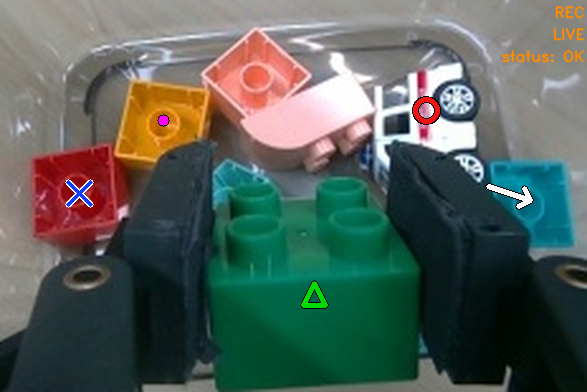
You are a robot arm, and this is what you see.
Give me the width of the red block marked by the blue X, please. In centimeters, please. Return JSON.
{"result_cm": 3.5}
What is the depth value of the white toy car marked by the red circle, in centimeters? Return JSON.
{"result_cm": 20.1}
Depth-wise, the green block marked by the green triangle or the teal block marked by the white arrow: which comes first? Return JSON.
{"result": "green block"}
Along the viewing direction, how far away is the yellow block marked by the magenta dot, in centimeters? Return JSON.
{"result_cm": 22.0}
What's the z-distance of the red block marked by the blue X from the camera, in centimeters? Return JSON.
{"result_cm": 21.0}
